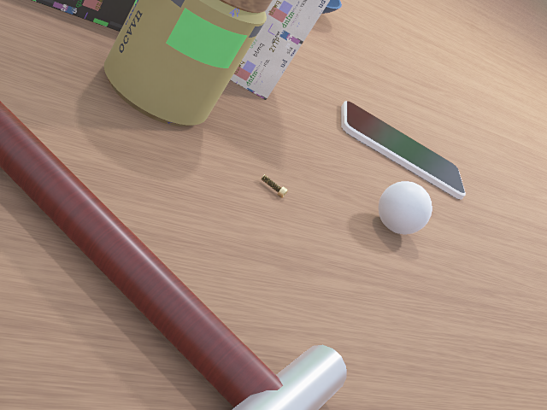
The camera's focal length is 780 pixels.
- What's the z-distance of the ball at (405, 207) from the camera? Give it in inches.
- Approx. 23.9 inches
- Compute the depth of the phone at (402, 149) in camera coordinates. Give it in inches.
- Approx. 30.4 inches
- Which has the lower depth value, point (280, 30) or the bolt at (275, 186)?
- The bolt at (275, 186)
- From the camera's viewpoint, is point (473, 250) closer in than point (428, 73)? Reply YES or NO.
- YES
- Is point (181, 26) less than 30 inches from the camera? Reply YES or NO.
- YES
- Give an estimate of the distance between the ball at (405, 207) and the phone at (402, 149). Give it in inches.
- Approx. 7.0 inches
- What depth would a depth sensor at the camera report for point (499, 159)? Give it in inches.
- Approx. 38.1 inches
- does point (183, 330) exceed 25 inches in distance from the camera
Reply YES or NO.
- NO
